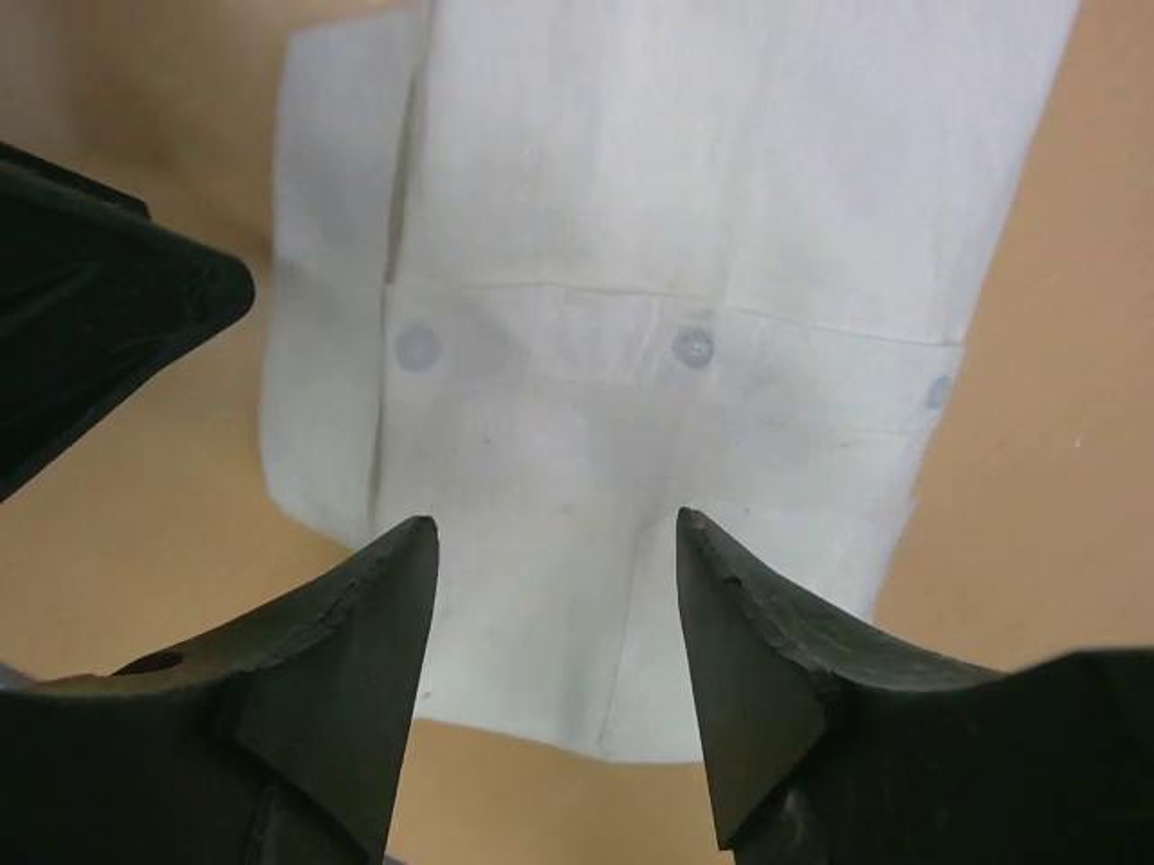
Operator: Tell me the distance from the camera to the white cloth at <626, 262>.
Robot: 21.3 cm
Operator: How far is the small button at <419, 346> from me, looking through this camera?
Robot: 22.6 cm
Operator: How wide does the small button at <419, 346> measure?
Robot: 1.6 cm
